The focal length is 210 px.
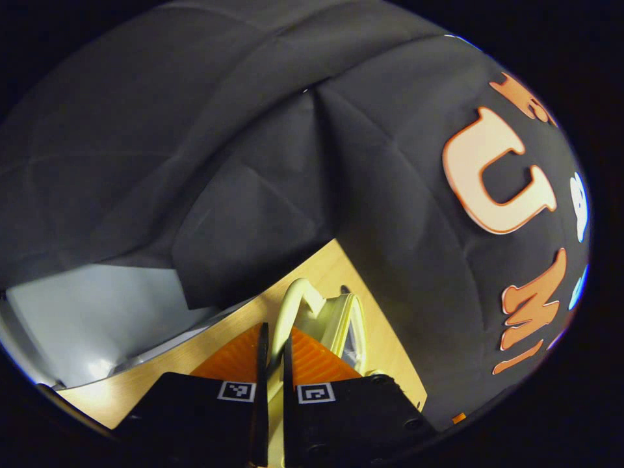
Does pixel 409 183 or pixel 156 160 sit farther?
pixel 409 183

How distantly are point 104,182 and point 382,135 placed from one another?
2.306 feet

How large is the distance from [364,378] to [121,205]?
0.648 m

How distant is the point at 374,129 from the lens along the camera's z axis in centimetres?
46.7

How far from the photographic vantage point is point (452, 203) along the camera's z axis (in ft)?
1.440

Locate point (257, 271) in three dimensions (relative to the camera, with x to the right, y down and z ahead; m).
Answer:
(-0.211, 0.168, 0.784)

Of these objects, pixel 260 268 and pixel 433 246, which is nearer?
pixel 433 246

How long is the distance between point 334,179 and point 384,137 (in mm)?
214

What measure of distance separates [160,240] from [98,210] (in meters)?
0.339

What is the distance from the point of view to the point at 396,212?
0.545 m

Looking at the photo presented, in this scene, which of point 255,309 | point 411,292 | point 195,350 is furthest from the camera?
point 411,292

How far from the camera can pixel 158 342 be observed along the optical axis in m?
0.557

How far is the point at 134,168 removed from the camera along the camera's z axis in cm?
33.3

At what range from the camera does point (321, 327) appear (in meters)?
0.201

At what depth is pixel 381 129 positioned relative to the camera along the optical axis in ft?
1.498

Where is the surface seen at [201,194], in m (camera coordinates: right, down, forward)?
(-0.367, -0.155, 0.616)

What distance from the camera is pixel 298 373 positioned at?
0.084m

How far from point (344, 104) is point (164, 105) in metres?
0.442

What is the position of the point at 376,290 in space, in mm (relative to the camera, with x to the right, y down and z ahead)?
(228, 214, 668)

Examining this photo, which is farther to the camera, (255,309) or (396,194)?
(396,194)

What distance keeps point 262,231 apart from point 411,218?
0.487m

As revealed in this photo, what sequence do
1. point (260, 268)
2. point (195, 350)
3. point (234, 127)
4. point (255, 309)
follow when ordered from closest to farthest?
point (195, 350) < point (255, 309) < point (234, 127) < point (260, 268)

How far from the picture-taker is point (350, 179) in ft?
1.900
